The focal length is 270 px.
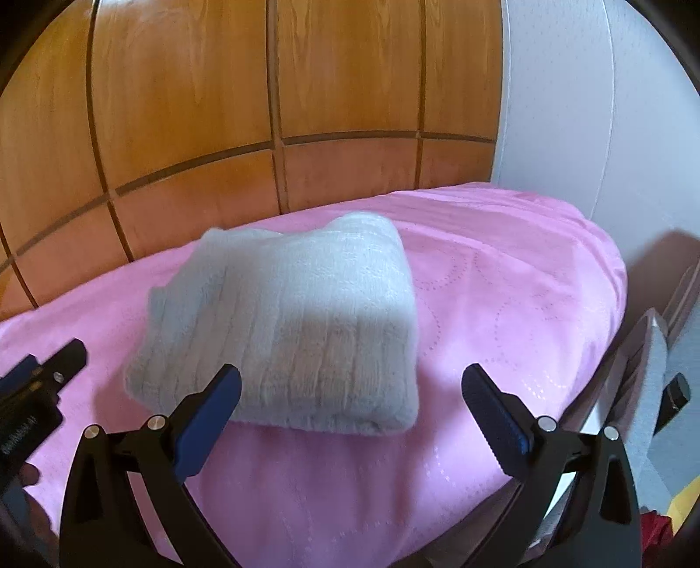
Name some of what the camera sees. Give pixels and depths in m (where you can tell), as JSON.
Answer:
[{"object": "pink bedspread", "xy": [503, 297], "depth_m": 0.293}, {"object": "folded white ribbed knit garment", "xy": [297, 323], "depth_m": 0.172}, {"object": "white wall", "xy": [568, 109]}, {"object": "wooden panelled headboard", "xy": [197, 109], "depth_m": 0.370}]

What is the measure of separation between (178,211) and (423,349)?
0.544 m

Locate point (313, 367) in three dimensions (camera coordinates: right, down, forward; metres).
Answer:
(-0.022, 0.042, 0.148)

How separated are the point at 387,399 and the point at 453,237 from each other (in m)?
0.358

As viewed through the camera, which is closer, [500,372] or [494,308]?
[500,372]

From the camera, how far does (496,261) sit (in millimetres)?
358

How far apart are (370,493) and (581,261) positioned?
466 millimetres

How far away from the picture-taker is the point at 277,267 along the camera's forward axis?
0.213 metres

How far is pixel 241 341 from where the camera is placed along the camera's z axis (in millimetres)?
162

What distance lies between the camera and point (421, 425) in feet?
0.596

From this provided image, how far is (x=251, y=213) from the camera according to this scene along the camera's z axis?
0.561 meters

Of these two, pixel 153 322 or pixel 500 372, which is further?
pixel 500 372

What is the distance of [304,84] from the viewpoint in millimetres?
432

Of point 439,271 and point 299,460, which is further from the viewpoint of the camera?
point 439,271

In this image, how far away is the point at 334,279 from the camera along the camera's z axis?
7.97 inches

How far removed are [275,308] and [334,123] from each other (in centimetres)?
50.5

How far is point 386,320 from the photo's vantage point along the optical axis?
17.8cm

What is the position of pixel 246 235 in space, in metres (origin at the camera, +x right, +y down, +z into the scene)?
(-0.110, -0.059, 0.263)
